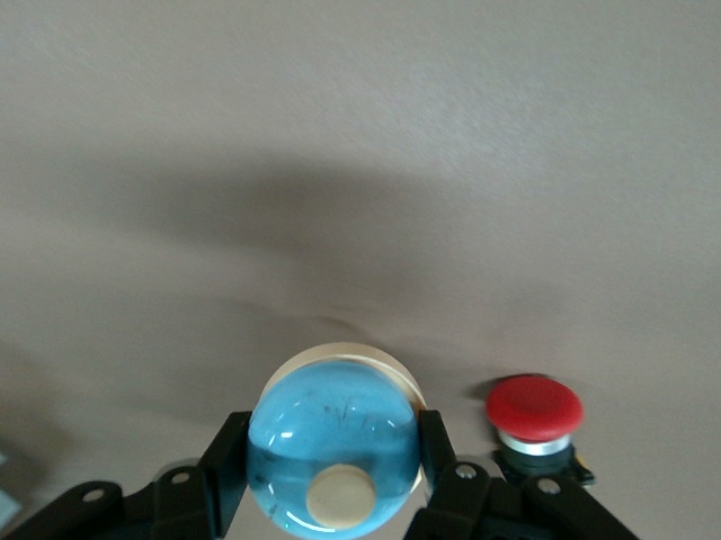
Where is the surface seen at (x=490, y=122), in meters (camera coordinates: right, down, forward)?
(0.050, -0.059, 0.170)

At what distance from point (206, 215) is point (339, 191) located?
0.06 metres

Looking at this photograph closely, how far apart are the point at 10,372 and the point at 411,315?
186 mm

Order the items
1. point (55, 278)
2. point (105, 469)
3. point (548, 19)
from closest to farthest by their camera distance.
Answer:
point (548, 19), point (55, 278), point (105, 469)

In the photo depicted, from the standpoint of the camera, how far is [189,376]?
19.8cm

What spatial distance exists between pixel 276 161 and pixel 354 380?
0.307 feet

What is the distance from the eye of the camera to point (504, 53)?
164 millimetres

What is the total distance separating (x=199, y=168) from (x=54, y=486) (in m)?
0.18

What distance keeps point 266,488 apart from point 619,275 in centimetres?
16.1

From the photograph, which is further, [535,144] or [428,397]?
[428,397]

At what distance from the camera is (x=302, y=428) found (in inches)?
5.00

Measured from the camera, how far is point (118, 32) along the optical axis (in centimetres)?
16.2

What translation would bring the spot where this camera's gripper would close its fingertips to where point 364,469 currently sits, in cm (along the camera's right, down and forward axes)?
(1.1, -0.3, -3.9)

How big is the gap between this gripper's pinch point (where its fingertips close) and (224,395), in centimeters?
6.4

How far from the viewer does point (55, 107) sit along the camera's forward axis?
168 mm

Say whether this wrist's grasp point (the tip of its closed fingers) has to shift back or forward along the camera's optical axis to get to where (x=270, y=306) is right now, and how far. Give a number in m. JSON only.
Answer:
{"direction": "forward", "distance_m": 0.025}

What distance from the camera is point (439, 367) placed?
19.5 cm

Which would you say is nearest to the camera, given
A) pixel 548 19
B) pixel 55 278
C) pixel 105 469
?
pixel 548 19

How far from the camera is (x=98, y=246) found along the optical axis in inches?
7.23

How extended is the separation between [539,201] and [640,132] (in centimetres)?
4.6

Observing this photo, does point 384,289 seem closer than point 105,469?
Yes

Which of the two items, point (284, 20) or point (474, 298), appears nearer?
point (284, 20)

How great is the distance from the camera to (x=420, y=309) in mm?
189

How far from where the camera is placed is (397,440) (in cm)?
13.1

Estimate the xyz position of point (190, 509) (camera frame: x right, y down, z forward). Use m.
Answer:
(-0.038, 0.053, 0.096)

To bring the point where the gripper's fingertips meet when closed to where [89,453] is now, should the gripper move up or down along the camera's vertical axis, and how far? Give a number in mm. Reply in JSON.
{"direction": "down", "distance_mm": 29}

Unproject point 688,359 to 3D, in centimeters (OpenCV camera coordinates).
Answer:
(14.6, 3.9, 19.3)
